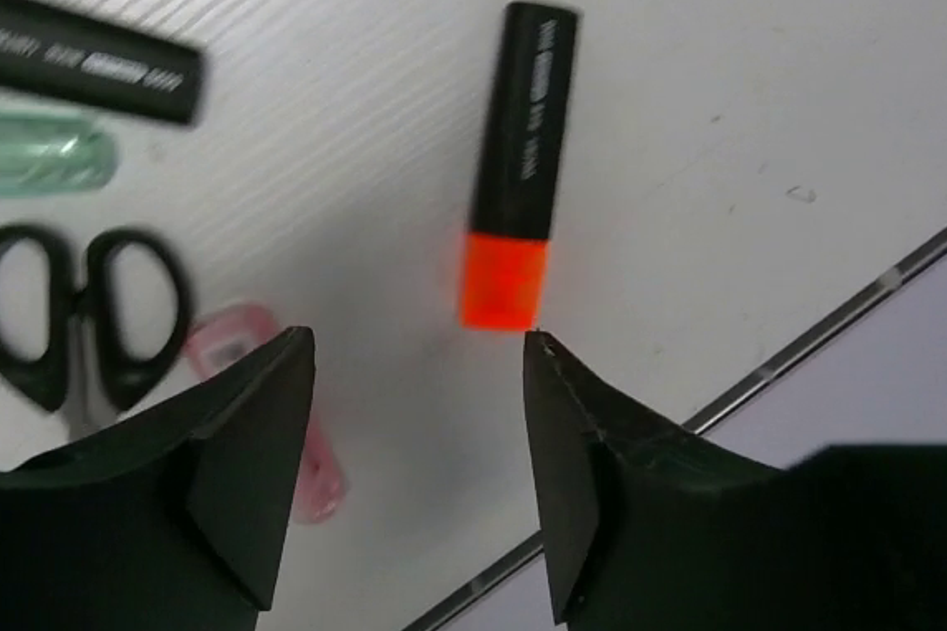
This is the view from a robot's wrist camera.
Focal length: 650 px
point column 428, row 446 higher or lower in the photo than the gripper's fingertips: Lower.
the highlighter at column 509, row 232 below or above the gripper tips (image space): Above.
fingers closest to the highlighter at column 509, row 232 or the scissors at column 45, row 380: The highlighter.
